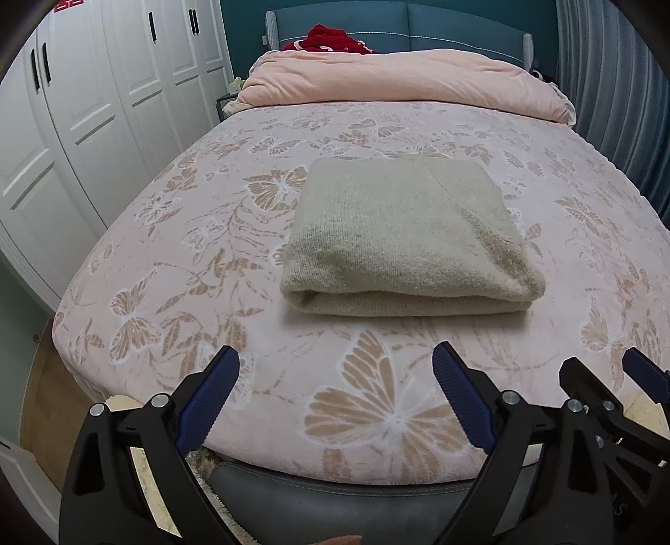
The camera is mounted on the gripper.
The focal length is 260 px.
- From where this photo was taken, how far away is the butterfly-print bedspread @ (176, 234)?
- 34.3 centimeters
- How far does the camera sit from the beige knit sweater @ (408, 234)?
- 20.8 centimeters
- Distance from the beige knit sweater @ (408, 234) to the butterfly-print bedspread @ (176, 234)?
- 33.7 centimeters
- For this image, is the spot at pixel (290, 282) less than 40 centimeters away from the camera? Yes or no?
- yes
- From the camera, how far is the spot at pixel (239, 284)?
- 26.9 centimeters
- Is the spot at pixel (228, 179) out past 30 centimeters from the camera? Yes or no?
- yes
